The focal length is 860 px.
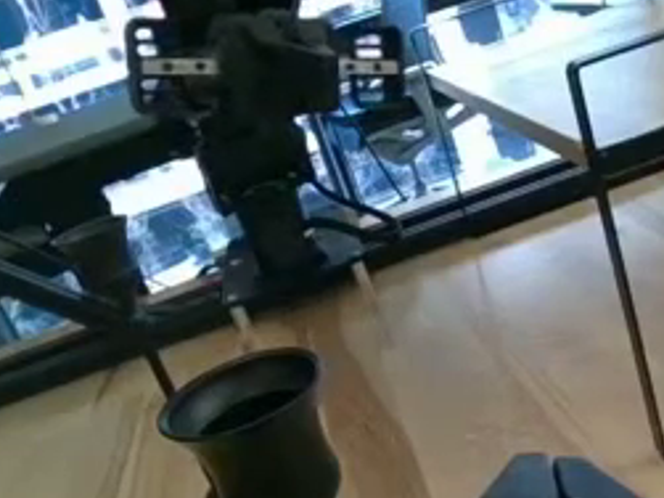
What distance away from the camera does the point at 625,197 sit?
2.314 ft

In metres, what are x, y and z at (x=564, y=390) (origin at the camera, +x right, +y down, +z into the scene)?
(0.128, 0.078, 0.453)

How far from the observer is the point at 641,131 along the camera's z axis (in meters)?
0.325

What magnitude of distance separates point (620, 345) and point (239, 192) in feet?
1.207

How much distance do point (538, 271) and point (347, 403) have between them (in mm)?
187

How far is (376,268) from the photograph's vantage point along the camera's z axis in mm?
757

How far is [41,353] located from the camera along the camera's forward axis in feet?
2.656

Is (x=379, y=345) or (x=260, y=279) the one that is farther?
(x=260, y=279)

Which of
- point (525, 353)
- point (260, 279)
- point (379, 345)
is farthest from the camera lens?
point (260, 279)

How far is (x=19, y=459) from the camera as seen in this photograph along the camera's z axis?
636mm

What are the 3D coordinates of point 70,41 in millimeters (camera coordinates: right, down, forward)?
(-968, -775, 3571)

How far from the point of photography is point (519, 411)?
0.450 meters

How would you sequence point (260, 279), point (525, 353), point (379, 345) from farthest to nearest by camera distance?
point (260, 279) → point (379, 345) → point (525, 353)

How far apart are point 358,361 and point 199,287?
10.39 inches

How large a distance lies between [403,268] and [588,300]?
0.216 m

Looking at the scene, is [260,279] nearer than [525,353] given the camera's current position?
No

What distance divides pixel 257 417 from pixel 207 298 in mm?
608

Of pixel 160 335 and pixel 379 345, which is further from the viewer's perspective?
pixel 160 335

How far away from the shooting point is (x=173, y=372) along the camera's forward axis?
2.296 feet

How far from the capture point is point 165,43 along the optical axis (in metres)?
0.589

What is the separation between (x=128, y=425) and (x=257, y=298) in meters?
0.168

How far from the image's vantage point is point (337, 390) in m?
0.557

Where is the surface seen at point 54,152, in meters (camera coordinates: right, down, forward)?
(-0.329, -0.112, 1.128)
